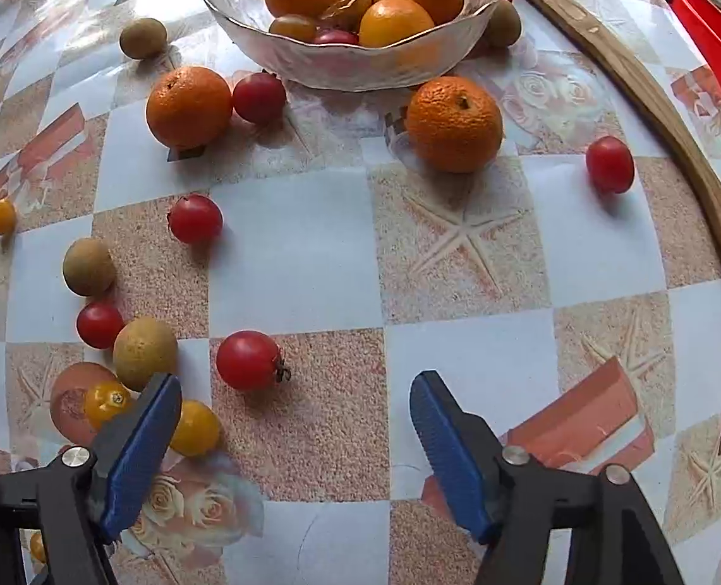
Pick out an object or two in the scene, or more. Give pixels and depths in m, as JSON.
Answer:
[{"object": "red tomato", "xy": [249, 360], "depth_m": 0.121}]

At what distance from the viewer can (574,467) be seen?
0.12 meters

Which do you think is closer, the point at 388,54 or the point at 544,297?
the point at 388,54

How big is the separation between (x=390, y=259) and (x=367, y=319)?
0.02m

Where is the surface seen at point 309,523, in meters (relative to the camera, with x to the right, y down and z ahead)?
(-0.016, 0.087, 0.126)

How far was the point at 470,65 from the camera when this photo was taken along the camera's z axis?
0.16m

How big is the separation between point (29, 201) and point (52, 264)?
0.172ft

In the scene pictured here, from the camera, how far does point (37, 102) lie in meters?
0.17

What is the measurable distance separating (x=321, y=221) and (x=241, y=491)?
109mm

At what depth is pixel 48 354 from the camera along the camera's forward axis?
142 mm

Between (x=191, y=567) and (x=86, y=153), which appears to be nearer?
(x=191, y=567)

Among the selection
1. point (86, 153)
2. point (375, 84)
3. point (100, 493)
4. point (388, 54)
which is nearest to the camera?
point (100, 493)

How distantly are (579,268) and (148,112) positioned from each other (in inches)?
7.37

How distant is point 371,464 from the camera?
130mm

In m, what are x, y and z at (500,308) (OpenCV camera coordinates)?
(0.052, 0.006, 0.137)

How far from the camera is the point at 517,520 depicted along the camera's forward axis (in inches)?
2.34

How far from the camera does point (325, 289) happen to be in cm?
14.2

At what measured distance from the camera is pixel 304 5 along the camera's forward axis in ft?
0.46
